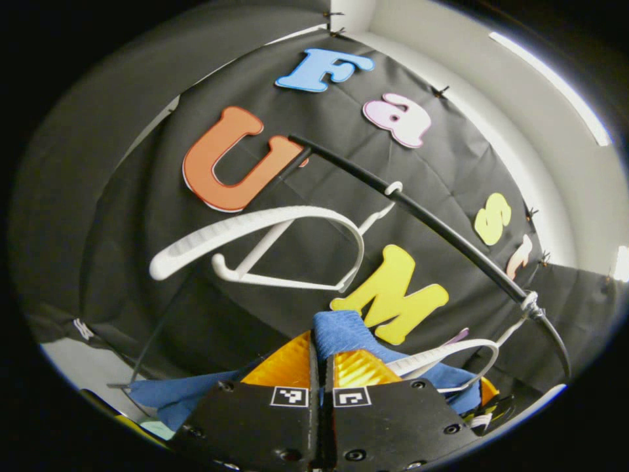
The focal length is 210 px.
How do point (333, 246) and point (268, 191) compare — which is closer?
point (268, 191)

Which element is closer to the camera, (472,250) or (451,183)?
(472,250)

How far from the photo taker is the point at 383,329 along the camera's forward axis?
0.538 meters

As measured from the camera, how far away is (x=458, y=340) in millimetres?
589

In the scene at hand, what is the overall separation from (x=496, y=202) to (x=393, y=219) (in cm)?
48.8

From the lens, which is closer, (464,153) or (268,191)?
(268,191)

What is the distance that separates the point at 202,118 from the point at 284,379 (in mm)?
645

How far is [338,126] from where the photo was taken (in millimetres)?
500

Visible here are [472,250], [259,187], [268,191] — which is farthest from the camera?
[259,187]

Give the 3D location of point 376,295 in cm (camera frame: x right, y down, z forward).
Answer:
(16.4, 17.9, 52.0)

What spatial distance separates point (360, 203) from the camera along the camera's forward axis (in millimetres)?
515

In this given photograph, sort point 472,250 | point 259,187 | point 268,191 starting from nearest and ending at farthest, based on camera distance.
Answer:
point 472,250
point 268,191
point 259,187

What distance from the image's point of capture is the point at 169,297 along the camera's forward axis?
1.677 ft

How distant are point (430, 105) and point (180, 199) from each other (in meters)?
0.866

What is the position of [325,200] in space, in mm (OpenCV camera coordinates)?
(28, -98, 508)

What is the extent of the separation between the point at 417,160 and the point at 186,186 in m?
0.648

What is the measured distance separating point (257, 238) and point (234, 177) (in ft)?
0.609

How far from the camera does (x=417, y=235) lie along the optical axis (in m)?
0.529

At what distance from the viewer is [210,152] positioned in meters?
0.460

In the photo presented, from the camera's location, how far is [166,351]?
21.10 inches

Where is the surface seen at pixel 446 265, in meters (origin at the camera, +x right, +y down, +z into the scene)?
(0.414, 0.105, 0.559)

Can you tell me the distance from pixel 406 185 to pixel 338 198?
202 mm

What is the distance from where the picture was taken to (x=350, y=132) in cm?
50.6
